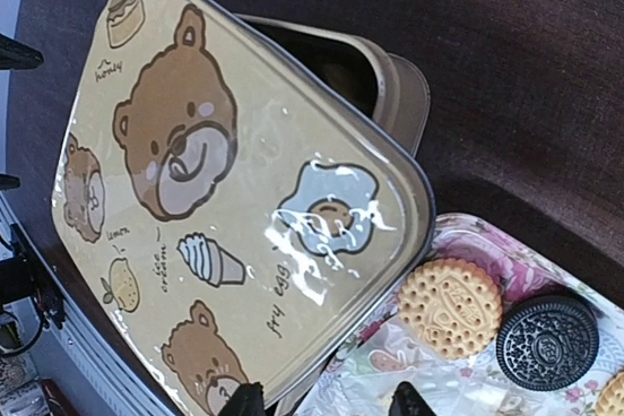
Question: Taking the point where the gripper's fingers meet when closed as the origin, give the x, y, z location of the lid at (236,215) in centimeters along the camera axes, x right, y down, z forward.
Answer: (-3.1, -4.7, 4.2)

